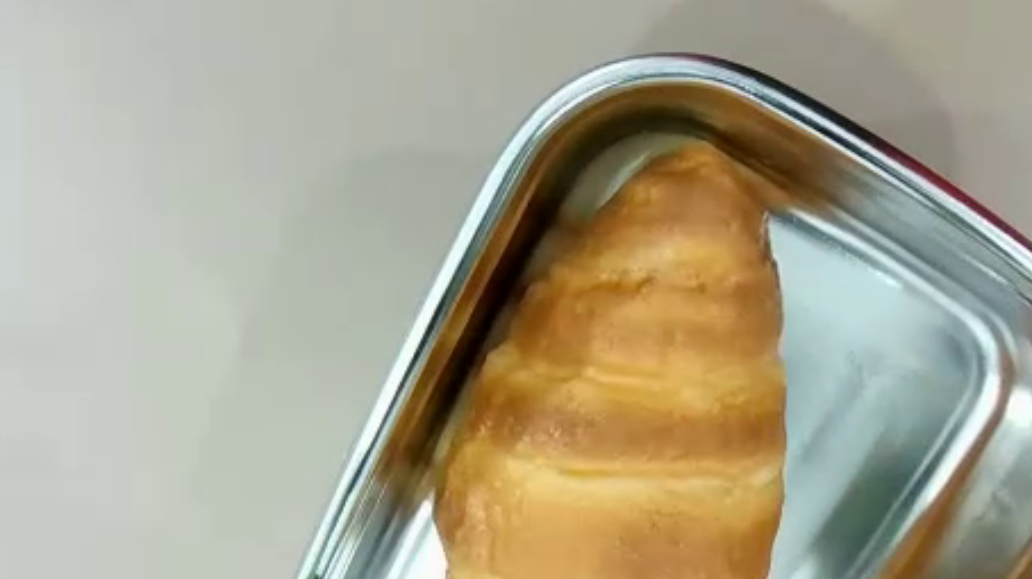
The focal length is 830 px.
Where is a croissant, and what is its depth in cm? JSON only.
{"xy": [621, 452], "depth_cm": 14.0}
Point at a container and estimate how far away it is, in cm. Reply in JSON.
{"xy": [1021, 430], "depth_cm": 16.0}
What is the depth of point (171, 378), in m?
0.19
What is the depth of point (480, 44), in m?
0.17
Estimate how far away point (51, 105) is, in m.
0.17
